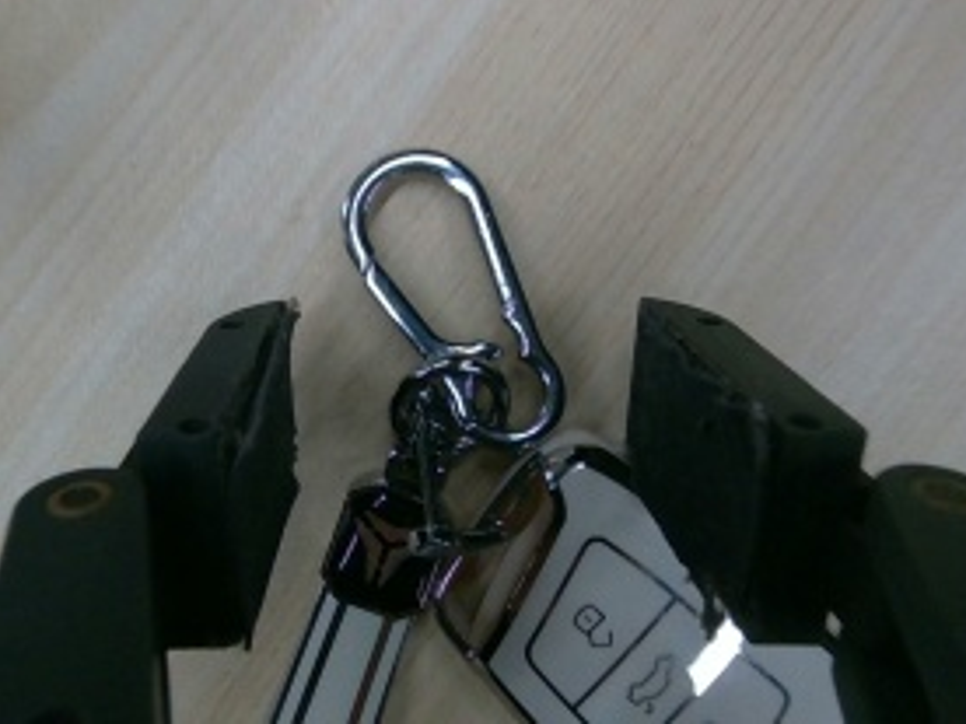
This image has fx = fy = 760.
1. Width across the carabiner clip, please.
approximately 18 millimeters
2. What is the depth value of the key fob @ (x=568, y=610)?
approximately 102 millimeters
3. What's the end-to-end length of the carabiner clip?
approximately 47 millimeters
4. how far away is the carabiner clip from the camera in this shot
approximately 114 millimeters
